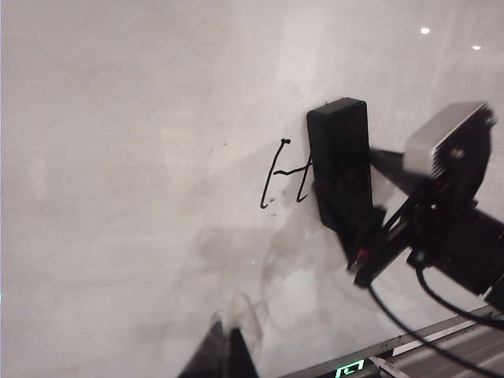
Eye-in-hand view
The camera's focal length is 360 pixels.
Relative to my fingers, the whiteboard seen at column 150, row 110 is on my left.
The axial distance from the jaws to the whiteboard seen at column 150, row 110 is nineteen centimetres.
